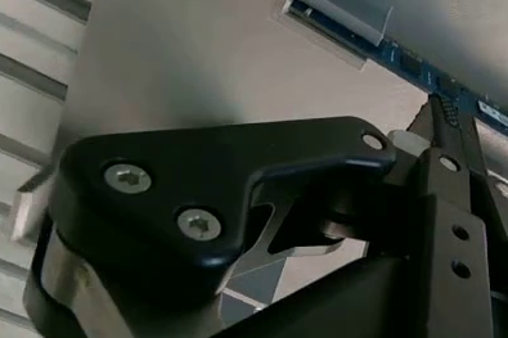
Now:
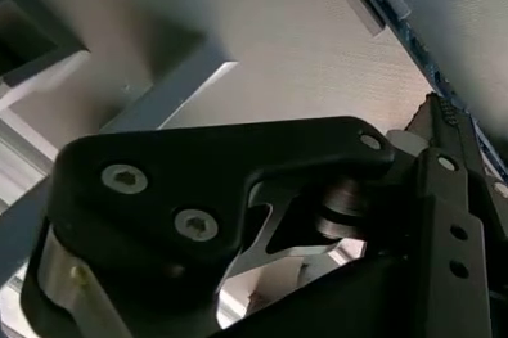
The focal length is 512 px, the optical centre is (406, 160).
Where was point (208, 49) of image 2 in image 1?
hidden
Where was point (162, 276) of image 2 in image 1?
on the gripper
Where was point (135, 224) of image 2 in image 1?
on the gripper
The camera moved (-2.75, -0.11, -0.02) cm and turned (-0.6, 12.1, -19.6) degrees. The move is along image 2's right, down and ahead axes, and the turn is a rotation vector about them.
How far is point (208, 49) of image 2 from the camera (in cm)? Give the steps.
Match in image 1: hidden, so can't triangulate
Estimated depth ~ 18.8 cm
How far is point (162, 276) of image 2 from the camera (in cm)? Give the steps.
Match in image 1: it moves with the camera, so can't triangulate
Estimated depth ~ 7.2 cm
